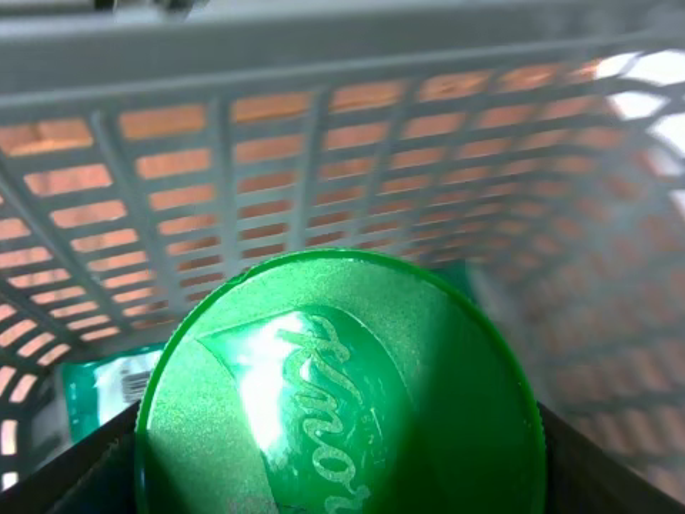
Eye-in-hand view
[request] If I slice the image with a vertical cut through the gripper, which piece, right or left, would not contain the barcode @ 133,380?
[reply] right
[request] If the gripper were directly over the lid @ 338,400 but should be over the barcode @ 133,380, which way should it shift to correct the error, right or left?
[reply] left
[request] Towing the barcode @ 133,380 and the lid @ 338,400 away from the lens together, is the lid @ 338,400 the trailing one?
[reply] yes
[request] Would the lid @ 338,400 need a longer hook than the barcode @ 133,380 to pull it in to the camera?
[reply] no
